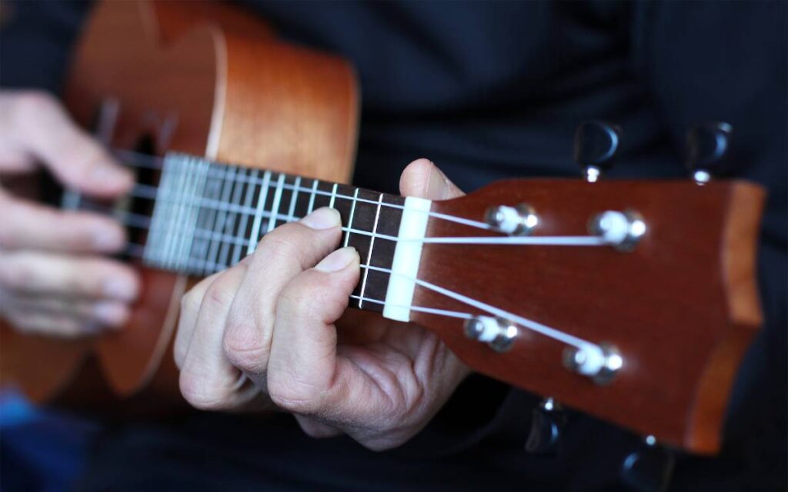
Q1. At what distance from the camera does the tuning peg at (708, 150) appear?
A. 18.9 inches
B. 4.6 inches
C. 9.3 inches
A1. A

Q2. is the ukulele neck at (265, 203) further away than 10 inches from cam
A. Yes
B. No
A2. A

Q3. What depth does the camera see the brown mahogany headstock at (611, 297) at?
A. 9.4 inches
B. 18.5 inches
C. 2.4 inches
D. 4.7 inches
A3. B

Q4. Am I right that the surface at (499, 255) is closer to the camera than the surface at (625, 103), or not?
A. Yes
B. No
A4. A

Q5. Depth of the surface at (591, 324) from the viewer?
A. 31.1 inches
B. 18.7 inches
A5. B

Q6. the camera and the surface at (669, 322) more than 40 inches apart?
A. No
B. Yes
A6. A

